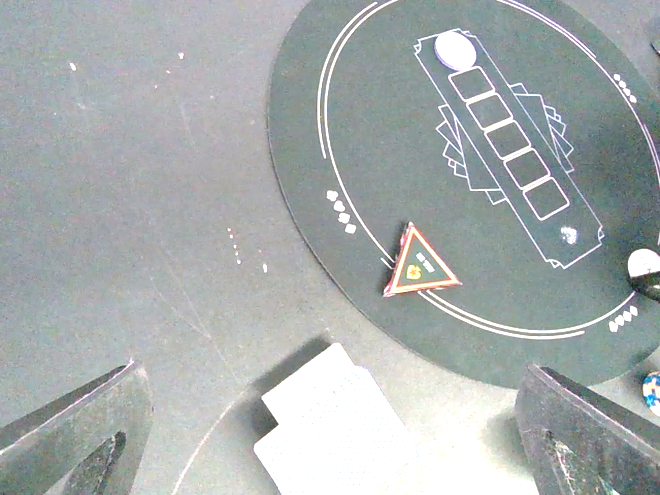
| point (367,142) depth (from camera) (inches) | 14.6 |
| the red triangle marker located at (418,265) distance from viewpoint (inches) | 13.1 |
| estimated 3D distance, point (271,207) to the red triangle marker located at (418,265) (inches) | 5.1 |
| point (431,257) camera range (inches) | 13.3 |
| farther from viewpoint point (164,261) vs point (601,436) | point (164,261) |
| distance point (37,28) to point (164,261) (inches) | 8.9 |
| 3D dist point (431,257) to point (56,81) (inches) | 13.2 |
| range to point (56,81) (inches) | 12.6 |
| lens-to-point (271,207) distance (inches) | 13.0 |
